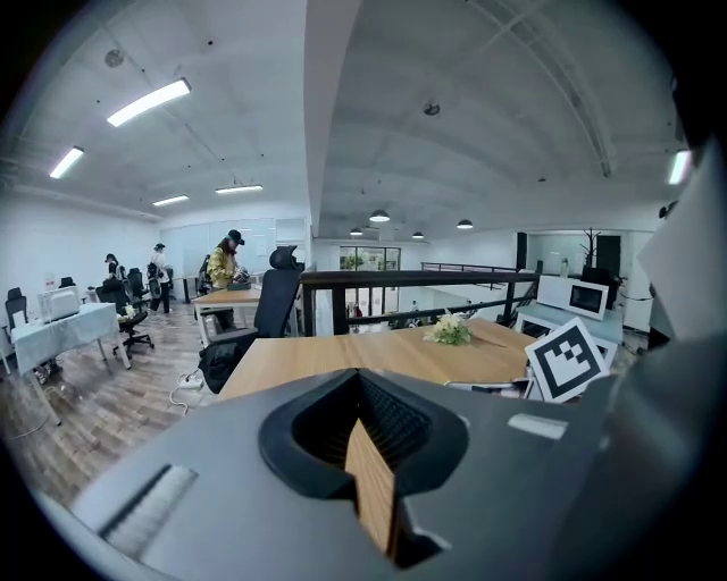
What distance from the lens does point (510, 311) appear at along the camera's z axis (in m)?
1.192

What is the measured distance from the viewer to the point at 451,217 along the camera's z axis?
21.278ft

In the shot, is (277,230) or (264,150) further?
(277,230)

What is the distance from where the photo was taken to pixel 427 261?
7849 mm

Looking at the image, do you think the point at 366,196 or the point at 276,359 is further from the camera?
the point at 366,196

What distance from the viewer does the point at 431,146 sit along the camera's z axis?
3016mm

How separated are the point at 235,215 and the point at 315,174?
4172 mm

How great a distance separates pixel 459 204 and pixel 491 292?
144.90 inches

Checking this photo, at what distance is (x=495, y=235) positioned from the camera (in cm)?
535.6

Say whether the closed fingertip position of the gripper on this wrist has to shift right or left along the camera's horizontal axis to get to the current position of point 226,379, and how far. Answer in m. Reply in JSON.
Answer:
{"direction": "left", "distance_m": 0.725}

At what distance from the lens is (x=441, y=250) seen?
7302 mm

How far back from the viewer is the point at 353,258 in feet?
24.342

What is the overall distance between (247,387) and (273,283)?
947mm

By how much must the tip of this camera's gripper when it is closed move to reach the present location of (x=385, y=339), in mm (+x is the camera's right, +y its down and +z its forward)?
(93, 161, 580)

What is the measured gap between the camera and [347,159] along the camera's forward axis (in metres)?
3.655

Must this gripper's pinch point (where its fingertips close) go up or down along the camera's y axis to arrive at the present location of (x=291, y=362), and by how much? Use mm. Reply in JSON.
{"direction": "down", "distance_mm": 192}

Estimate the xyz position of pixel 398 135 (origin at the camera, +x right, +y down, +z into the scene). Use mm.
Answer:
(756, -3131, 2777)

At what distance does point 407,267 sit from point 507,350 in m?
8.487

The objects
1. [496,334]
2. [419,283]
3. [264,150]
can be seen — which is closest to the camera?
[496,334]

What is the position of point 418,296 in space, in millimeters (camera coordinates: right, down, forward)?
(3166, 468, 9171)

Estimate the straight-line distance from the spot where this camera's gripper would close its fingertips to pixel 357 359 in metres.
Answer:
0.480

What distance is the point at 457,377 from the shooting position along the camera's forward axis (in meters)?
0.428

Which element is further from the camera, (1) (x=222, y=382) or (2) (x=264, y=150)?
(2) (x=264, y=150)

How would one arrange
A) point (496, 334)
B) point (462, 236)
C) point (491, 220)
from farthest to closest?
point (462, 236) > point (491, 220) > point (496, 334)

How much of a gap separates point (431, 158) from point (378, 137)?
1449 mm

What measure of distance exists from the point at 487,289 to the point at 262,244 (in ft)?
26.689

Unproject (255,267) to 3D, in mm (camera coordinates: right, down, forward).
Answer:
(-3182, -634, 4655)
